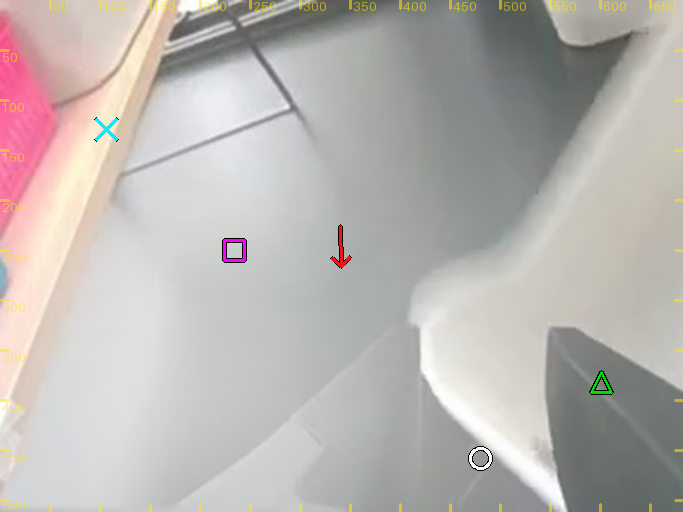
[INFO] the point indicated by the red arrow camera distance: 18.1 inches
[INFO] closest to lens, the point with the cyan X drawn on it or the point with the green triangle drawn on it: the point with the green triangle drawn on it
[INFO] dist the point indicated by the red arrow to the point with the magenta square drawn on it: 3.8 inches
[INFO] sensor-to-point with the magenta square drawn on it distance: 20.5 inches
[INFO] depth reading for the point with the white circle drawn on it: 13.3 inches
